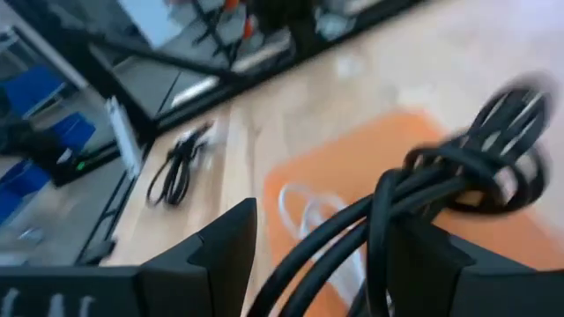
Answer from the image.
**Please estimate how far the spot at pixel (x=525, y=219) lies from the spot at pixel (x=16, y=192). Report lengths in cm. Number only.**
327.4

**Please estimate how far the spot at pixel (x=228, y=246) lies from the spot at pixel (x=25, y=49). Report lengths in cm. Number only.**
397.7

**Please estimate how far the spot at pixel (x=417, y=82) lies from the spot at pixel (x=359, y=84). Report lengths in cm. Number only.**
7.3

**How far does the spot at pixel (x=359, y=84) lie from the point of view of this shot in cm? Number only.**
37.0

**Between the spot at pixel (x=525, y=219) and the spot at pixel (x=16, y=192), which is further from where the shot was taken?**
spot at pixel (x=16, y=192)

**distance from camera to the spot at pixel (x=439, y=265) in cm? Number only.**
6.3

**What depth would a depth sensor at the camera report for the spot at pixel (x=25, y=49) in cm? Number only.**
286.2

